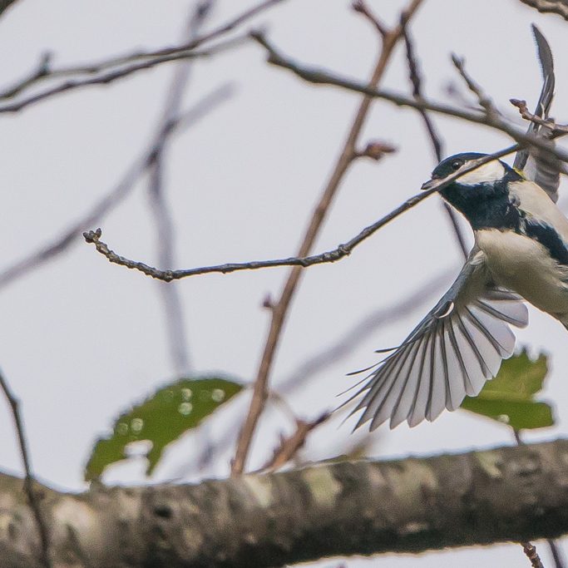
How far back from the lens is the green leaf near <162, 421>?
Approximately 21.2 in.

